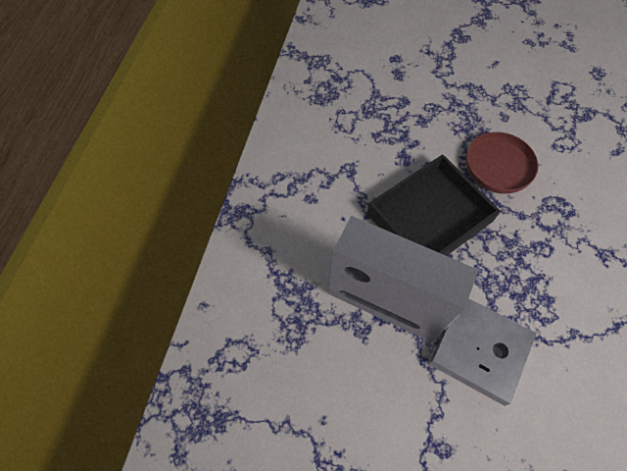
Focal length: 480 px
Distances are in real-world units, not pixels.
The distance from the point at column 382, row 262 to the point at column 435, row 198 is 0.29 metres.
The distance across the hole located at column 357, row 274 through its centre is 0.04 metres.
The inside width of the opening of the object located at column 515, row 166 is 0.12 metres.
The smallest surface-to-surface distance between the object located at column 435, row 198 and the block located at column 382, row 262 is 0.04 metres.
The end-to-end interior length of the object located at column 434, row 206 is 0.16 metres.
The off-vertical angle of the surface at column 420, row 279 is 90°.
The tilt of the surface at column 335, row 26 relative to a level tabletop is 0°.
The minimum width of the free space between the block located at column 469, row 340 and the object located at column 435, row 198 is 0.07 metres.
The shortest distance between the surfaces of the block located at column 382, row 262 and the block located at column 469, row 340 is 0.01 metres.
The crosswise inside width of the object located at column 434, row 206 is 0.13 metres.
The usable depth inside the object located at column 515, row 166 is 0.02 metres.
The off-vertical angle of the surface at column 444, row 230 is 90°.
